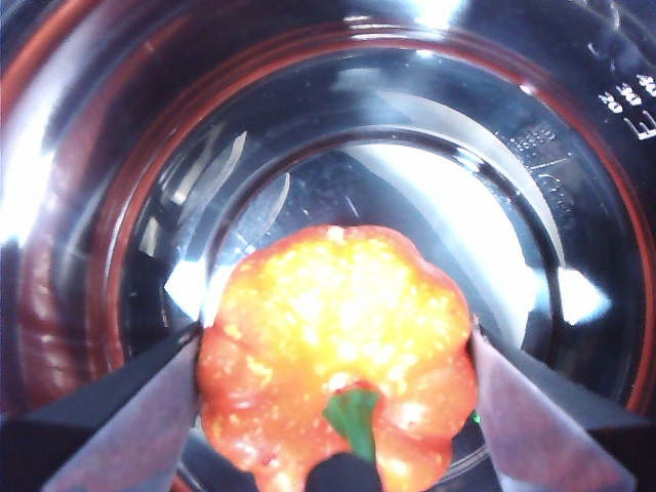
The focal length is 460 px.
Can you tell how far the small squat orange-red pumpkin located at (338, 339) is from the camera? Roughly 10.7 centimetres
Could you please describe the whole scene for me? A gripper's two jaws are closed around an orange-red, pumpkin-like object with a green stem. Beneath it is a round, shiny, dark container with reddish rings and bright reflections. Some white markings are printed near the right edge.
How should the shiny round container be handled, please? Gently, avoiding knocks and scratches.
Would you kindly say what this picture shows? It shows a gripper holding a ribbed orange-red object with a green stem over or inside a shiny round container.
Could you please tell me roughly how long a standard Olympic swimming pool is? An Olympic swimming pool is 50 metres long.
